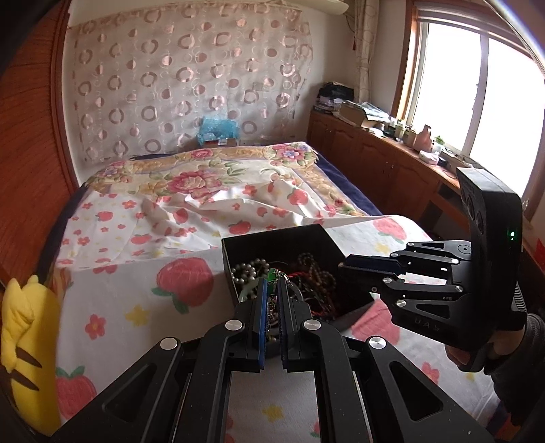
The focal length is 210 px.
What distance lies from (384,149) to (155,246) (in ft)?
5.012

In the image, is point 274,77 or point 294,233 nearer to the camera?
point 294,233

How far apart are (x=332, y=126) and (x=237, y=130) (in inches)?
35.19

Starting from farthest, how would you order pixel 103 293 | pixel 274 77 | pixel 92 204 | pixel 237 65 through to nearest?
1. pixel 274 77
2. pixel 237 65
3. pixel 92 204
4. pixel 103 293

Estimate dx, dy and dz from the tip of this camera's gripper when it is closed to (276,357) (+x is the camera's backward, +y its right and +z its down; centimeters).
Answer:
(-5.6, 0.5, 9.3)

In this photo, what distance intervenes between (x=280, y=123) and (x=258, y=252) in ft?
6.525

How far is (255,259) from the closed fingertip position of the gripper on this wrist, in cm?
13.3

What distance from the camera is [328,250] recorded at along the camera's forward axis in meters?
0.252

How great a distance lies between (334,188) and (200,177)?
0.691 metres

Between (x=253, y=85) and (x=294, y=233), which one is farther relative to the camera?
(x=253, y=85)

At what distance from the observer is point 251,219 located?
2.414 ft

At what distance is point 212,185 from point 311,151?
28.36 inches

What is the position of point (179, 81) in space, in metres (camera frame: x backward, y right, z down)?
(-1.306, -0.785, -1.271)

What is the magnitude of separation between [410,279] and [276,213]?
1.653 feet

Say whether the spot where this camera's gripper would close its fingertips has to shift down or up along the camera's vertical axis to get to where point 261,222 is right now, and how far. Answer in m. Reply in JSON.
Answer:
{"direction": "up", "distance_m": 0.069}

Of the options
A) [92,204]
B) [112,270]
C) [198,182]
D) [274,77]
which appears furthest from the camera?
[274,77]

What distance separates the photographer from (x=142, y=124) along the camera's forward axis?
140.6 centimetres

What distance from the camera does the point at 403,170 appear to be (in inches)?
46.75

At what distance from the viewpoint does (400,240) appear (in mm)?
353

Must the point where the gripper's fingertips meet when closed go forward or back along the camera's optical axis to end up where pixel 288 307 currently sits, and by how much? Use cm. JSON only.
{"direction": "back", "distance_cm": 4.1}

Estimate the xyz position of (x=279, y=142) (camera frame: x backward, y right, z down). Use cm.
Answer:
(-200.3, 7.5, -91.4)

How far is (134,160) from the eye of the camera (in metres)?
1.033

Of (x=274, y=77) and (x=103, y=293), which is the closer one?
(x=103, y=293)

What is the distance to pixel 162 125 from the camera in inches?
59.07

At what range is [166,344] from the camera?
0.062m

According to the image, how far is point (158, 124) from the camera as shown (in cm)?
148.0

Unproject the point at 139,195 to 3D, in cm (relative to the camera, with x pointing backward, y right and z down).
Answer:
(-82.2, -61.5, -16.9)
